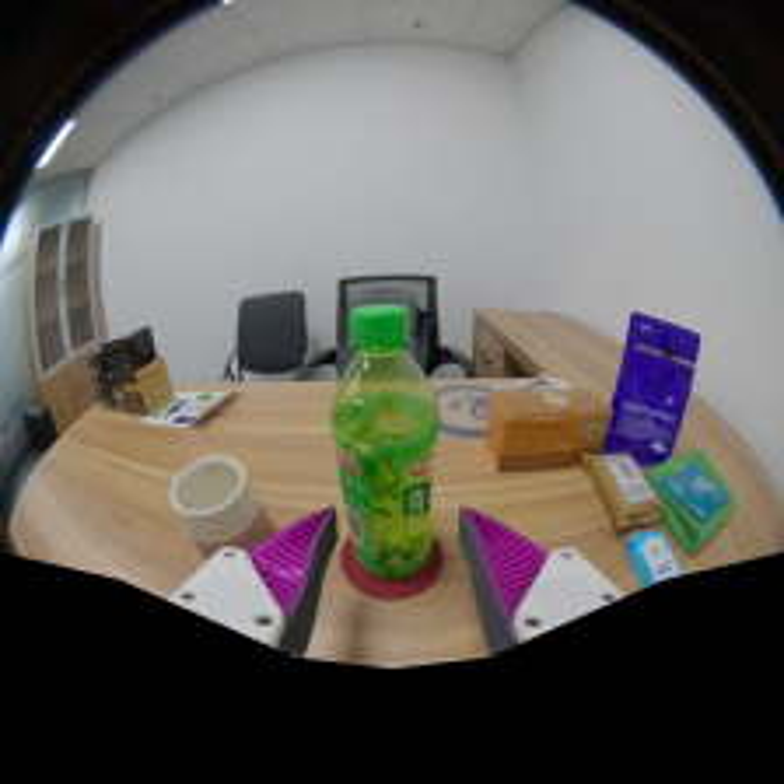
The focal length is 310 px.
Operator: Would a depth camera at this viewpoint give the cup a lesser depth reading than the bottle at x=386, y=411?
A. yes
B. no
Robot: B.
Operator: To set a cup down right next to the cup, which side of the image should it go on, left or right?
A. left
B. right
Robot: A.
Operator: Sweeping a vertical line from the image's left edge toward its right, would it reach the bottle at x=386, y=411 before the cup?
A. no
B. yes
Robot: A.
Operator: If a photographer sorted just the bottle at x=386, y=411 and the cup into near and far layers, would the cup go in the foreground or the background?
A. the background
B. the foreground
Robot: A.
